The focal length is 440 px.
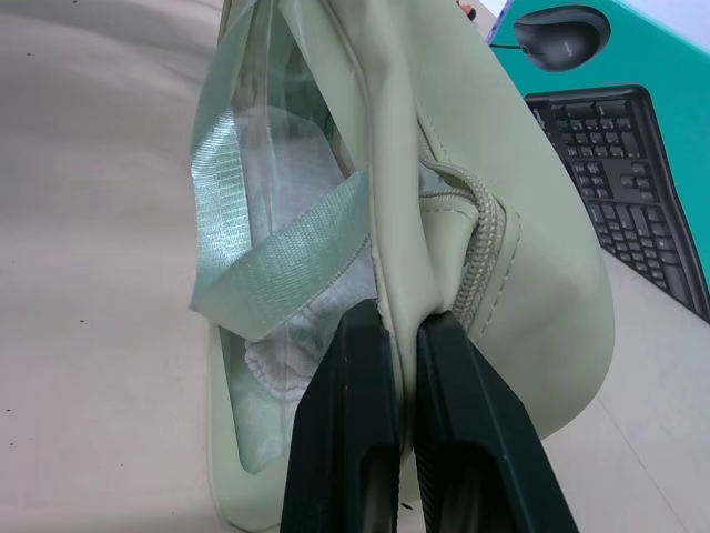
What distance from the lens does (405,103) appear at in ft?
0.328

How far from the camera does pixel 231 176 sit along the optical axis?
0.651 ft

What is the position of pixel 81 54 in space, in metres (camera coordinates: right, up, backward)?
(-0.199, 0.155, -0.318)

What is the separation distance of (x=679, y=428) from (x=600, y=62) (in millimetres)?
270

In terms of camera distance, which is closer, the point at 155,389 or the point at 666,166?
the point at 155,389

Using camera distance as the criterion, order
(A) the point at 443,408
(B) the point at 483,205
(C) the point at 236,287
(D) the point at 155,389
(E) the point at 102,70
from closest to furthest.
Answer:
(A) the point at 443,408 < (B) the point at 483,205 < (C) the point at 236,287 < (D) the point at 155,389 < (E) the point at 102,70

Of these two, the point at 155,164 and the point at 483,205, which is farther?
the point at 155,164

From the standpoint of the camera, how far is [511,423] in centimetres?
6.3

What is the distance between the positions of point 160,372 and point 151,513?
58 millimetres

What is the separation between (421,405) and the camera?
6.9 centimetres

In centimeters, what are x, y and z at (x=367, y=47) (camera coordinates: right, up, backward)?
(0.4, 5.4, -10.9)

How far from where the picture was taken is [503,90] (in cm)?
12.0

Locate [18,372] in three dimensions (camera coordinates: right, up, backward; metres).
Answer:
(-0.139, -0.044, -0.180)

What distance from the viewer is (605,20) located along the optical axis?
1.053 ft

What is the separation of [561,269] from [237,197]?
143 mm

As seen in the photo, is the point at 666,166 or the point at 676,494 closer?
the point at 676,494

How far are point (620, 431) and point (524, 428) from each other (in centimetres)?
26.4

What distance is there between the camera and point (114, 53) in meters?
0.333

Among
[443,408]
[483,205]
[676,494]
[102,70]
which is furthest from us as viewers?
[102,70]

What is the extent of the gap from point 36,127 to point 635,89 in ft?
1.368

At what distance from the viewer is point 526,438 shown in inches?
2.44

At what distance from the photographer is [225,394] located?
20.0 centimetres

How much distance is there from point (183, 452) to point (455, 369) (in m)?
0.157
